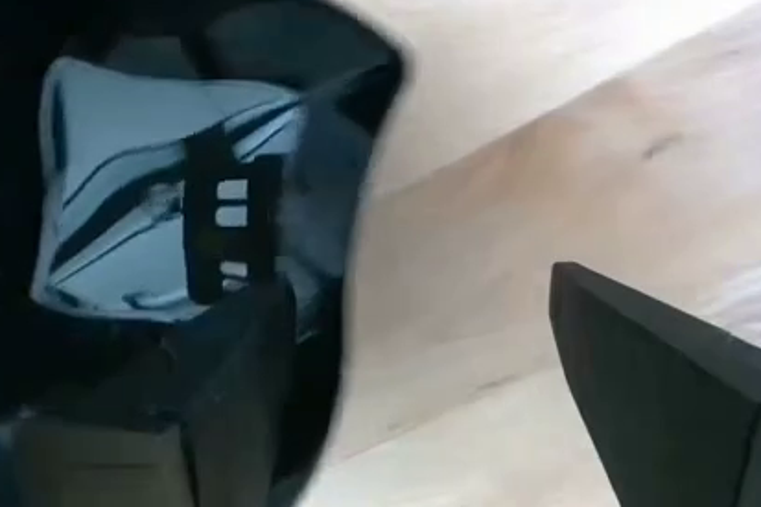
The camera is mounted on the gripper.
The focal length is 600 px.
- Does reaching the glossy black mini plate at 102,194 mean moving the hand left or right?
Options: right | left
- left
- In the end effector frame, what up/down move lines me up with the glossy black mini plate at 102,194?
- 13 mm up
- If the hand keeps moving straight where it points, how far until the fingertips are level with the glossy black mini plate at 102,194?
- 13 mm
